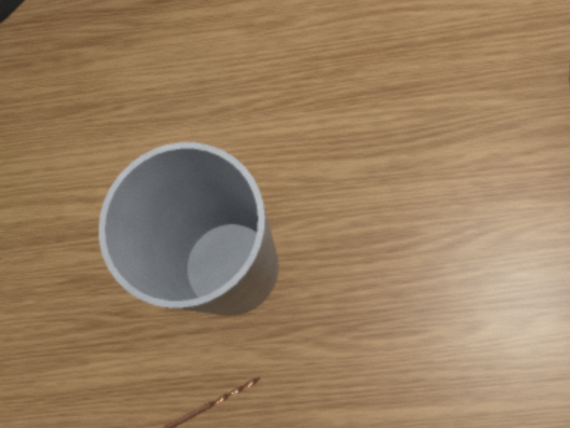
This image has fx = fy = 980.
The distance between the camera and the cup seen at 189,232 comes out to 0.547 meters.
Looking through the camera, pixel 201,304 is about 0.446 meters away.
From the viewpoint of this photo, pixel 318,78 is 0.578 meters away.
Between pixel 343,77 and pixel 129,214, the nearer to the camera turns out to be pixel 129,214.
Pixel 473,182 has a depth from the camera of 0.548 meters.
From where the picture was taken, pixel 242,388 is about 0.539 meters away.
